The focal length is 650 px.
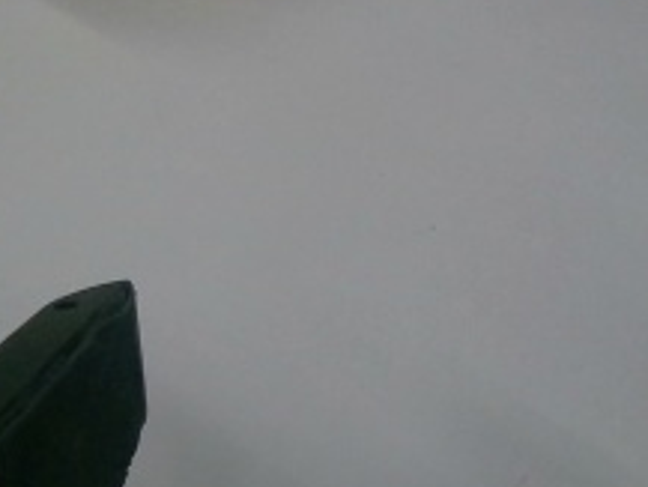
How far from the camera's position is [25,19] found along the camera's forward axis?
0.272 m

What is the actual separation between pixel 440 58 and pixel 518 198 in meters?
0.097

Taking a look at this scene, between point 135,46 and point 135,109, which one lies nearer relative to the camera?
point 135,109

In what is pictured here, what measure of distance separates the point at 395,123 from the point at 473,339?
104 mm

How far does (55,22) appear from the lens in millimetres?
273

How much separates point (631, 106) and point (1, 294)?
26.5 cm

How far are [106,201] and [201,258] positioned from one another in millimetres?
38

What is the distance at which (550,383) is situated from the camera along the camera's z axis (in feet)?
0.574

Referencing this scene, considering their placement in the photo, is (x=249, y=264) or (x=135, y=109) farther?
(x=135, y=109)

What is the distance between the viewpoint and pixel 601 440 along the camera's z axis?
0.164m

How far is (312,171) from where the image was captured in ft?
0.742

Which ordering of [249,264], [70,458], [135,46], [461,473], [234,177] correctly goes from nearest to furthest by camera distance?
[70,458], [461,473], [249,264], [234,177], [135,46]

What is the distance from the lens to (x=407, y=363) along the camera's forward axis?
17.3 centimetres

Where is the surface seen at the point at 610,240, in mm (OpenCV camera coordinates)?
(100, -1, 222)

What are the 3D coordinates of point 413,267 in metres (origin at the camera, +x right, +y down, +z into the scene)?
(0.028, 0.007, 0.200)

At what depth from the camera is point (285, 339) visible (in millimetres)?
174

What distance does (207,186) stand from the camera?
0.213 m

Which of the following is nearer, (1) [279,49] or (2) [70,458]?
(2) [70,458]

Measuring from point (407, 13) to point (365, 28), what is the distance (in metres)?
0.032

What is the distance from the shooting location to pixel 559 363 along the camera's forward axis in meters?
0.180

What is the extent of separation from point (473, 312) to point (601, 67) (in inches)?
7.39

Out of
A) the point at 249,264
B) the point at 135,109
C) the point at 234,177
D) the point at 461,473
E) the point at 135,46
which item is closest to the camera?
the point at 461,473

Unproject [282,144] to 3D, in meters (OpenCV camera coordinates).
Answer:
(-0.015, -0.035, 0.235)
